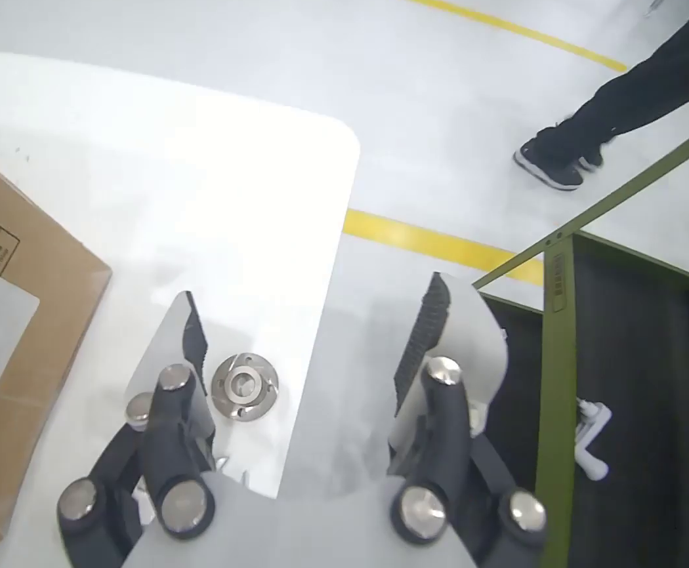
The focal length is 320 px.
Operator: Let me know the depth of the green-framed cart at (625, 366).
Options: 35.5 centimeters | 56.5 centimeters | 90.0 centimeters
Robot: 56.5 centimeters
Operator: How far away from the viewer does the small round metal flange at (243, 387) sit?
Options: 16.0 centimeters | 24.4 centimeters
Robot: 24.4 centimeters
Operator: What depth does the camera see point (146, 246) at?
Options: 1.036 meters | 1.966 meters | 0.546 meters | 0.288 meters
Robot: 0.288 meters
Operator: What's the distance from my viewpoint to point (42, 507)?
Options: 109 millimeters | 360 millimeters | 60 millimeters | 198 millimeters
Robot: 198 millimeters
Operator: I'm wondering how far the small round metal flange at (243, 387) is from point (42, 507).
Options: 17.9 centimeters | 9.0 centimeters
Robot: 17.9 centimeters
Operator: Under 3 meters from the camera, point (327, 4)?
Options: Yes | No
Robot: Yes
